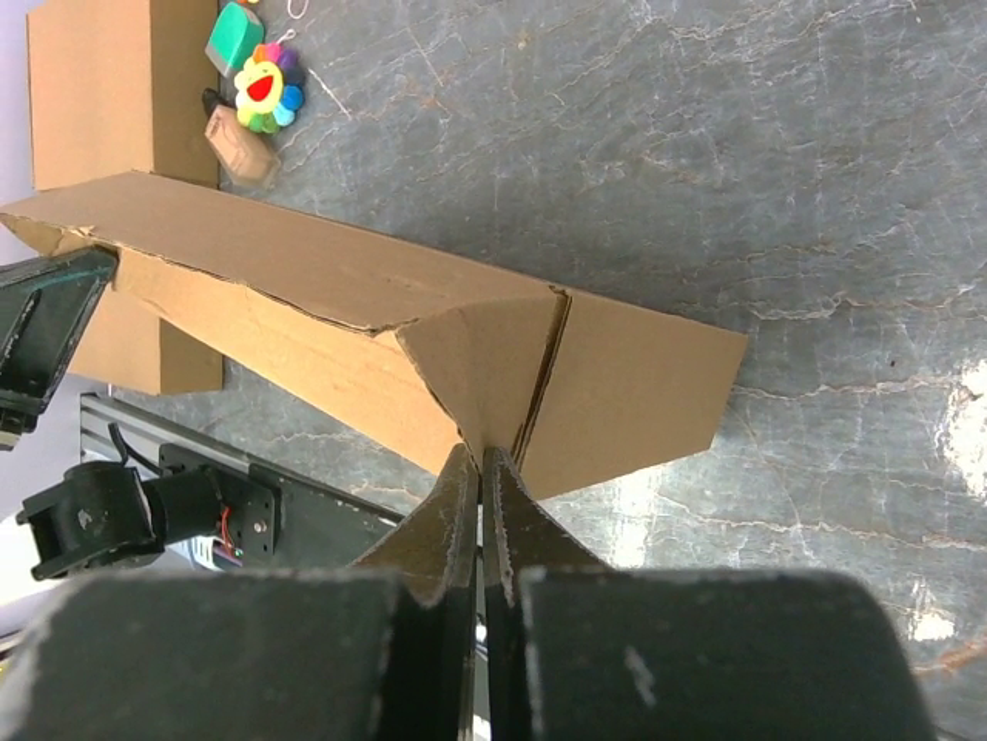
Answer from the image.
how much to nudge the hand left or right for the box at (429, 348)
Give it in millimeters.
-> 11 mm to the left.
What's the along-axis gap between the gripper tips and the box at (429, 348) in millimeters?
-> 5 mm.
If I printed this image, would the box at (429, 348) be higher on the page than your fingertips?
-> Yes.
